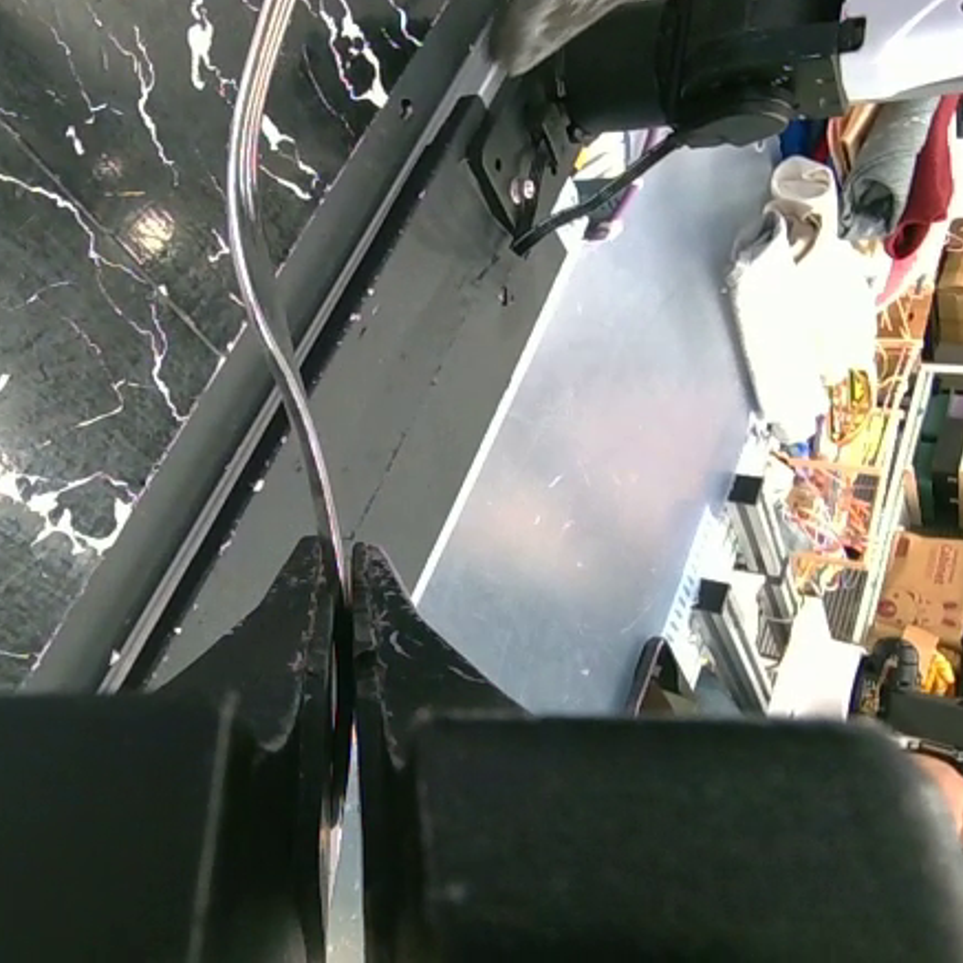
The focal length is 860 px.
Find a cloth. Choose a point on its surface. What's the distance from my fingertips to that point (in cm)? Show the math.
Where the fingertips would meet: at (349, 554), depth ≈ 14.9 cm
Cloth: at (933, 186), depth ≈ 75.1 cm
Ahead = object depth - fingertip depth = 75.1 - 14.9 = 60.2 cm
Right of the fingertips ≈ 50.8 cm
Down from the fingertips ≈ -24.6 cm
Distance = sqrt(ahead^2 + right^2 + down^2) = sqrt(60.2^2 + 50.8^2 + (-24.6)^2) = 82.5 cm
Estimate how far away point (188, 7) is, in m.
0.29
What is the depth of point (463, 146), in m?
0.41
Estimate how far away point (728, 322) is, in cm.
72.7
